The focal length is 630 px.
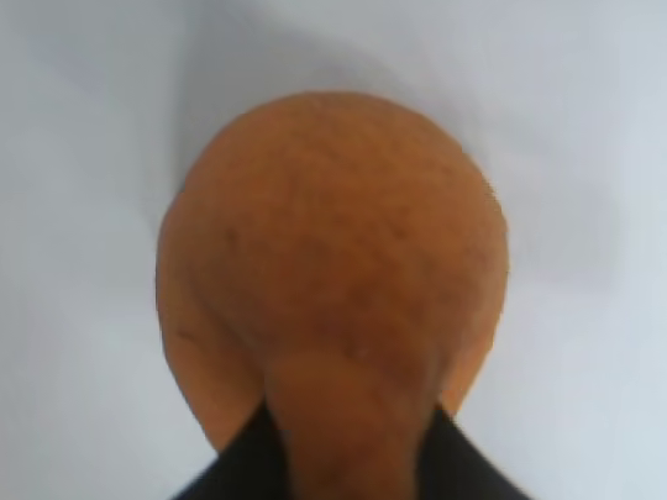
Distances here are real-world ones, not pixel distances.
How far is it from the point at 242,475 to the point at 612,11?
115mm

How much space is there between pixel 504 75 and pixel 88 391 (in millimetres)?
142

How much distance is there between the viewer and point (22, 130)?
162 millimetres

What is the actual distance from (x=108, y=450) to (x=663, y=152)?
0.169 metres

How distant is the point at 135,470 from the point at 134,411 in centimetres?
2.0

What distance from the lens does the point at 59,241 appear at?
0.170m

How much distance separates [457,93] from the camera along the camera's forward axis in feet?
0.460

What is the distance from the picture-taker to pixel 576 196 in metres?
0.143

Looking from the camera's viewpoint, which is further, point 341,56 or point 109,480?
point 109,480

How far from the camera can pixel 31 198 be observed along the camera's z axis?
16.8 centimetres

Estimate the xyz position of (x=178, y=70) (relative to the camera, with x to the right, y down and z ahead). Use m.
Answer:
(-0.036, -0.042, 0.150)

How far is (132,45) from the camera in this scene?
0.491ft

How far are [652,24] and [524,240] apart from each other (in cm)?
5.2

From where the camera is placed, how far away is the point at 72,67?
0.505ft

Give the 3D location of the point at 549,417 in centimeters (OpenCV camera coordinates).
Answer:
(5.5, 4.3, 16.3)

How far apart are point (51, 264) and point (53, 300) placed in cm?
1.1

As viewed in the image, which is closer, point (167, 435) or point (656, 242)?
point (656, 242)

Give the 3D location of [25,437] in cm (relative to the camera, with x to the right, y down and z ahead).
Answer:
(-9.3, 5.7, 19.6)

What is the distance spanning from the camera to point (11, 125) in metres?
0.162

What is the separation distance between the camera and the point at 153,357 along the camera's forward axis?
0.178 metres
